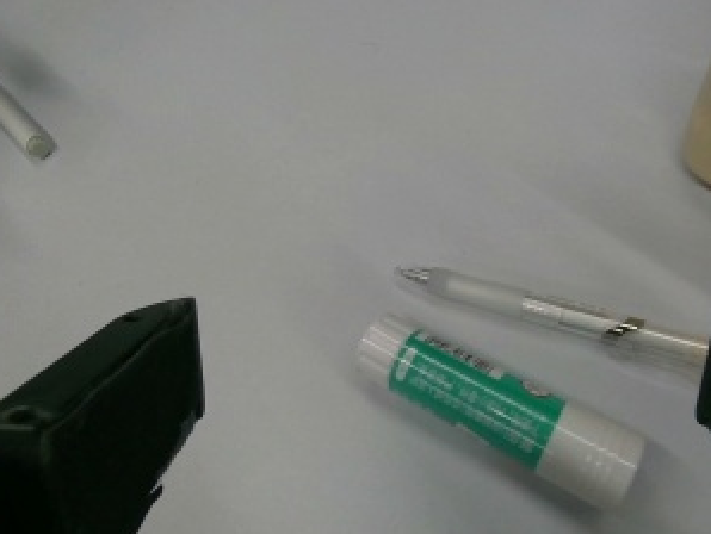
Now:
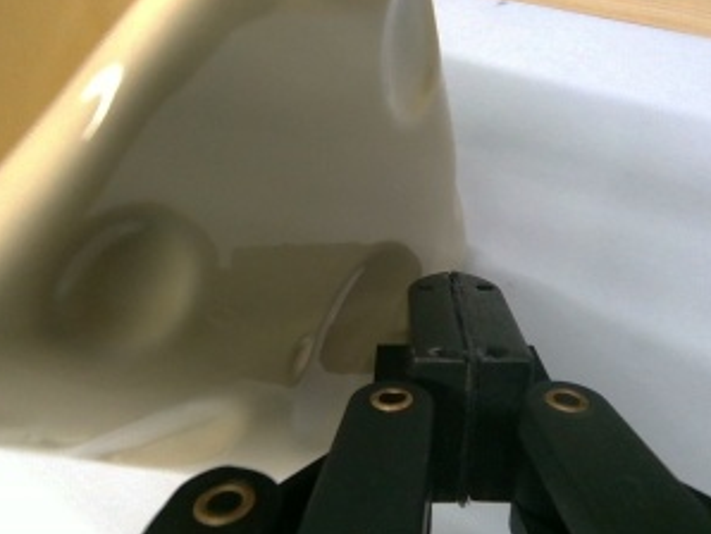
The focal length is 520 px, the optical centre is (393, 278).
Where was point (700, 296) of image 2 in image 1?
out of view
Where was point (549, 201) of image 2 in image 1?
out of view
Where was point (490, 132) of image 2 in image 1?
out of view
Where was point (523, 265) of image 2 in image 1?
out of view
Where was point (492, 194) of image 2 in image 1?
out of view
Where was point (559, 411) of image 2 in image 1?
on the gripper
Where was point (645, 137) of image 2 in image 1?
out of view
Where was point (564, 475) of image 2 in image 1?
on the gripper
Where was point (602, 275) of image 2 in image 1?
out of view
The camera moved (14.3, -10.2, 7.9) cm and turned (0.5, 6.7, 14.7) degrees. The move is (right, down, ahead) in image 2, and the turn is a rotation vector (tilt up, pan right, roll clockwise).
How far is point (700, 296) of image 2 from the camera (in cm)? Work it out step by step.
Match in image 1: out of view, so can't triangulate
Depth ~ 12.2 cm
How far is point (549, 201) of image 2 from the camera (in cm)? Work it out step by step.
Match in image 1: out of view, so can't triangulate
Depth ~ 14.1 cm
